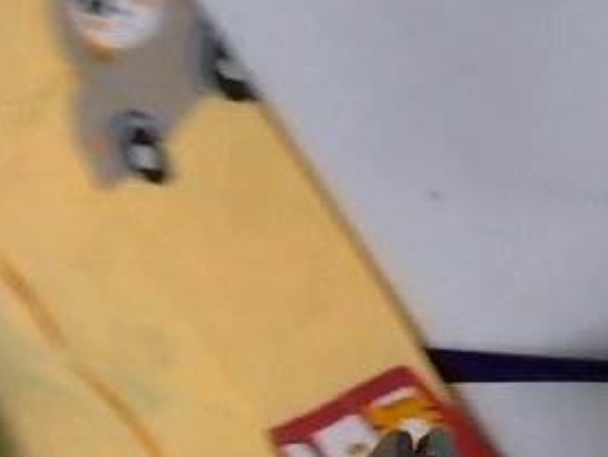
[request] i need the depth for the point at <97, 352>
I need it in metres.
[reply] Around 0.301 metres.
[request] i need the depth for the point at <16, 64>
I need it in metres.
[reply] Around 0.265 metres.
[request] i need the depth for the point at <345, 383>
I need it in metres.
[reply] Around 0.239 metres.
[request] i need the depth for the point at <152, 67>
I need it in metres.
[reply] Around 0.236 metres.
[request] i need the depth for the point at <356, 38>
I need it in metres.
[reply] Around 0.196 metres.
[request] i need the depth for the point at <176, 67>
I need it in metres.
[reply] Around 0.231 metres.
